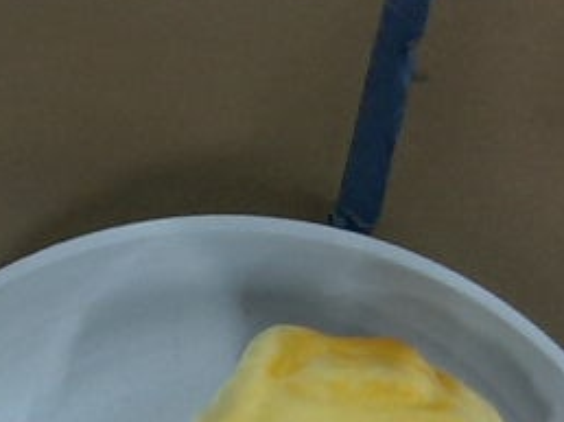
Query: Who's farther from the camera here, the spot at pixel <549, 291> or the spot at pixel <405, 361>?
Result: The spot at pixel <549, 291>
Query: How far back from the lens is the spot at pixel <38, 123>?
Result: 234 mm
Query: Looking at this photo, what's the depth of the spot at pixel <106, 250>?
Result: 213 mm
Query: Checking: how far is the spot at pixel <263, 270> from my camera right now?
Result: 223 mm
